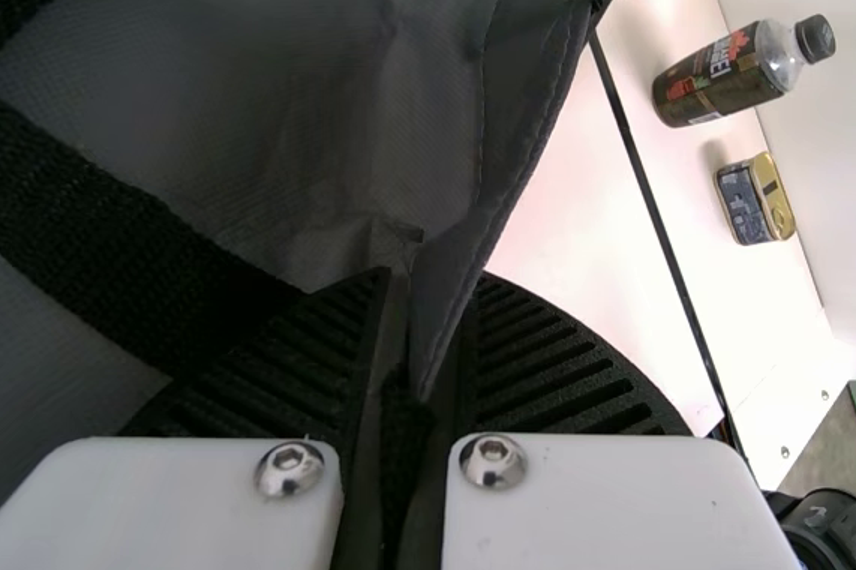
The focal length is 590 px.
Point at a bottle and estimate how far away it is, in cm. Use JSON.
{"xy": [753, 66], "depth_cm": 53.5}
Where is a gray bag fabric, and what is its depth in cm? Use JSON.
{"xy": [336, 93], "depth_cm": 19.6}
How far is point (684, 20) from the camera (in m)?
0.690
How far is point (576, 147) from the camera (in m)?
0.518
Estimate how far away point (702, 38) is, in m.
0.710
